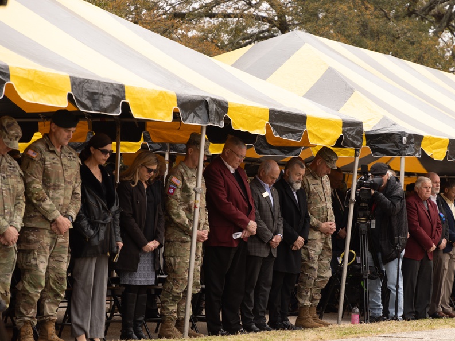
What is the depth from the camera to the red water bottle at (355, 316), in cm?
1893.7
